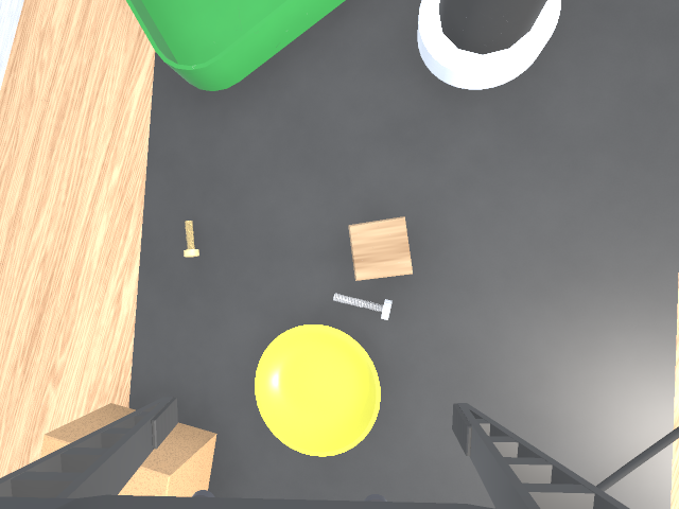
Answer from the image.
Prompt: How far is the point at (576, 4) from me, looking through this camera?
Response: It's 222 millimeters away.

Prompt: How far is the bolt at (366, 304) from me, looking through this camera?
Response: It's 233 millimeters away.

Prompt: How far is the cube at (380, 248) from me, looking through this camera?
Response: It's 205 millimeters away.

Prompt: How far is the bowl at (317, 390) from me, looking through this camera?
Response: It's 243 millimeters away.

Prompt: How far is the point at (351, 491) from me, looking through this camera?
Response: It's 240 millimeters away.

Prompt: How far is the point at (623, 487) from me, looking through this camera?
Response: It's 207 millimeters away.

